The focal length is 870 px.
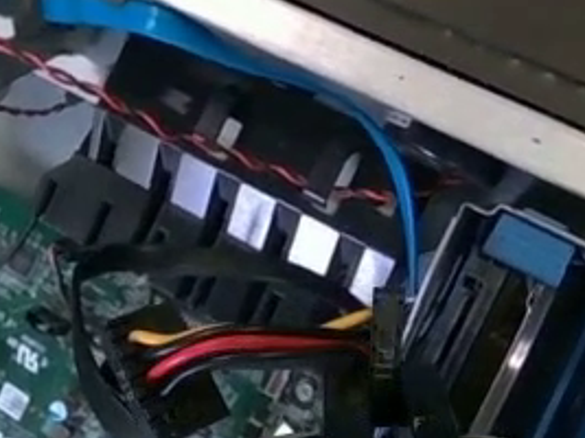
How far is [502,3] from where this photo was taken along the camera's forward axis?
0.16 meters

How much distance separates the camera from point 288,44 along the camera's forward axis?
17.4 centimetres

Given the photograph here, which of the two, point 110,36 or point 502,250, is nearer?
point 502,250

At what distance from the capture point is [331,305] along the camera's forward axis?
252 millimetres

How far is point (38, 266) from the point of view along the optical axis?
0.37m

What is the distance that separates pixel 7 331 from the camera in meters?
0.37

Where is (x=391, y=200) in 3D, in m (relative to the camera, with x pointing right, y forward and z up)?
(0.027, 0.234, 0.005)

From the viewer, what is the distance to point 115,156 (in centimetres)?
26.9

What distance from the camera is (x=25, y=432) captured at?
368 millimetres

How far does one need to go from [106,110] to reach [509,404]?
0.15 m

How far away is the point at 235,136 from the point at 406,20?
0.294 ft

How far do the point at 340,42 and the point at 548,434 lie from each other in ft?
0.36

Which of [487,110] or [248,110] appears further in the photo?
[248,110]

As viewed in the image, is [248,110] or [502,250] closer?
[502,250]

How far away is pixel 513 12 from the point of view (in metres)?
0.16

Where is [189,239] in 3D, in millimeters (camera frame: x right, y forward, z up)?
(-31, 263, -6)

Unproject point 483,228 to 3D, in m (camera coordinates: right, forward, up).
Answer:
(0.040, 0.181, -0.002)

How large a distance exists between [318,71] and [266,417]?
19.7 centimetres

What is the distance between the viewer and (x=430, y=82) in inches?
6.50

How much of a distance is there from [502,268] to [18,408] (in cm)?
25.7

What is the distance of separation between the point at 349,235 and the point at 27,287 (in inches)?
7.14
